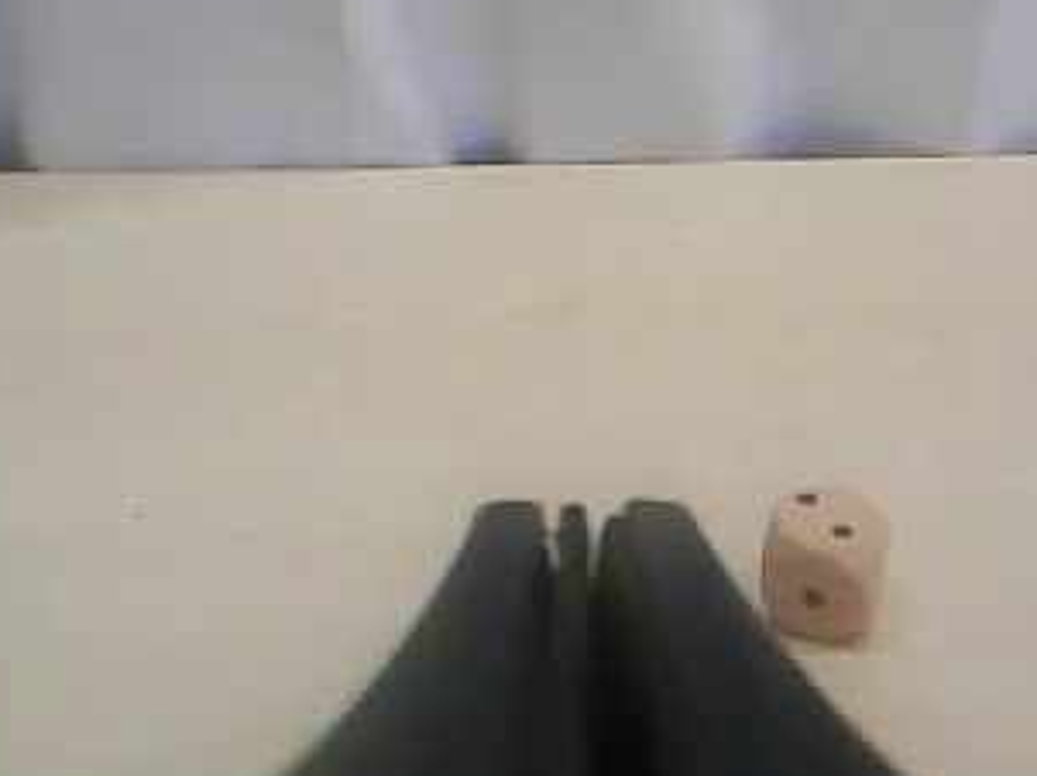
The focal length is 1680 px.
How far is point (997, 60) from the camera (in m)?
0.681
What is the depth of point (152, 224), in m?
0.654
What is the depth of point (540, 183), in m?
0.680
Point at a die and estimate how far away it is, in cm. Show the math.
Pixel: (825, 551)
Endpoints: (811, 636), (834, 490)
Apparent size = sqrt((834 - 811)**2 + (636 - 490)**2) = 148 px
Real size ~ 3.7 cm
Depth = focal length * real size / apparent size = 1680 * 3.7 / 148 = 42.0 cm
